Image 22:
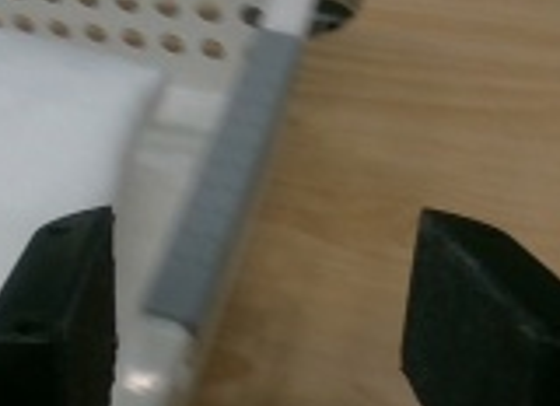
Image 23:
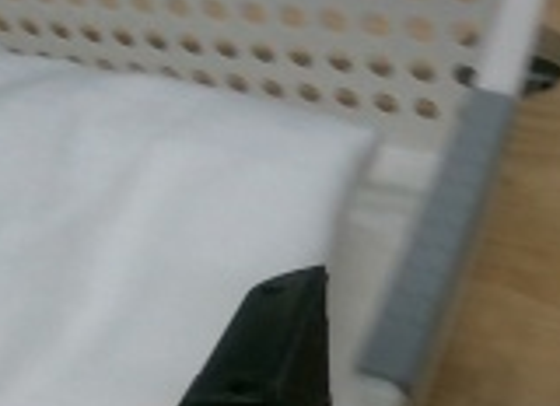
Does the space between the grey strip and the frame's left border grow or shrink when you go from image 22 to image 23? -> Grow
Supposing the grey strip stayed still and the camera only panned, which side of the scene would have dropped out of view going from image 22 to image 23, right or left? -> Right
